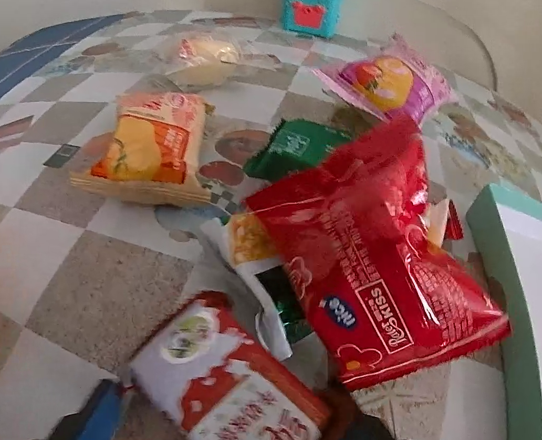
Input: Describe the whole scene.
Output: Wrapped packets in several colours are spread over a surface with a grey and pale checked pattern. A shiny red one lies on top of others, with orange and pink ones further back. A pale green edge with a white interior shows at the right, and dark, blurry shapes are at the bottom.
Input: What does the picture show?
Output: Several colourful snack or candy packets lie scattered on a checked surface.
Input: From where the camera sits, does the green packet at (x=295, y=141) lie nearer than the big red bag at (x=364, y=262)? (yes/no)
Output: no
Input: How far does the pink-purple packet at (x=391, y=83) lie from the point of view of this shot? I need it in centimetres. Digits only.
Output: 15.2
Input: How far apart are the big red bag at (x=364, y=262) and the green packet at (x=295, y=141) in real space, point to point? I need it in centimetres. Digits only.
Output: 9.8
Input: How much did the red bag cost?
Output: I can't tell its price from the photo.
